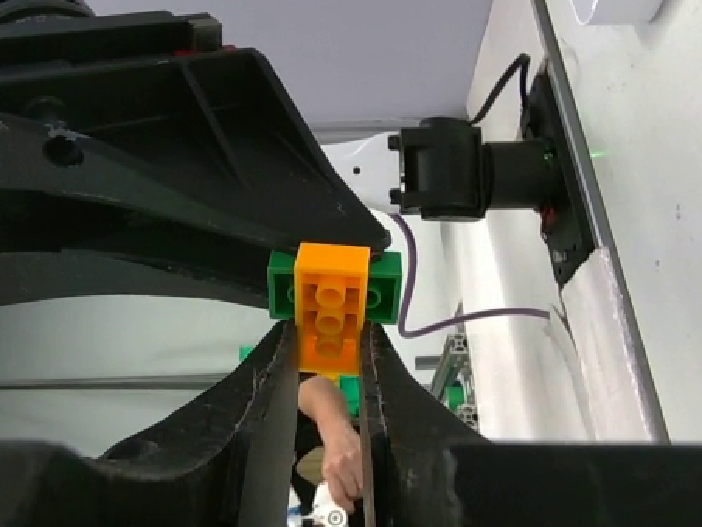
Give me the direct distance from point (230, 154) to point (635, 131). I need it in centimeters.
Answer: 34.7 cm
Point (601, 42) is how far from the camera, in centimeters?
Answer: 46.7 cm
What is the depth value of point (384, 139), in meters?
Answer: 0.521 m
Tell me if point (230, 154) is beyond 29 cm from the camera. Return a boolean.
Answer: false
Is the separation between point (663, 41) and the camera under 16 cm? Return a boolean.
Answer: false
